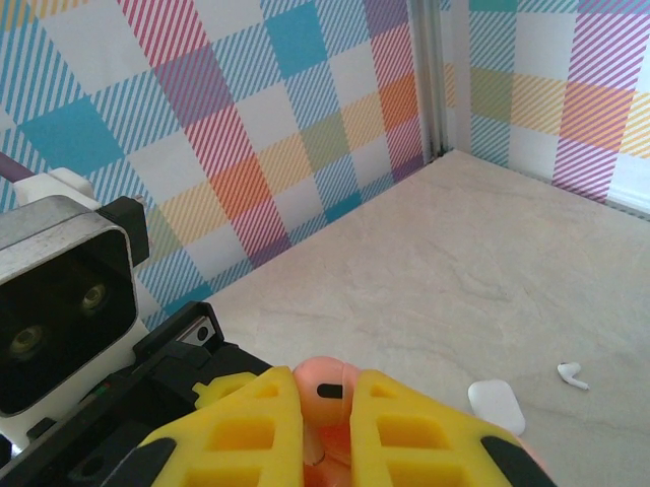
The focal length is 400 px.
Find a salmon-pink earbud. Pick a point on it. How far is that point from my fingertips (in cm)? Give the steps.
Where the fingertips would meet: at (326, 395), depth ≈ 9.3 cm
Salmon-pink earbud: at (326, 380), depth ≈ 8.5 cm
Ahead = object depth - fingertip depth = 8.5 - 9.3 = -0.8 cm
Right of the fingertips ≈ 0.0 cm
Down from the fingertips ≈ -0.6 cm
Total distance = √(ahead² + right² + down²) = √((-0.8)² + 0.0² + (-0.6)²) = 1.0 cm
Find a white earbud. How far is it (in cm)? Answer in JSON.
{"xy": [567, 370], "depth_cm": 41.9}
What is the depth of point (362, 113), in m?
0.731
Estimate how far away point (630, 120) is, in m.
0.521
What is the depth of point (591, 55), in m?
0.521
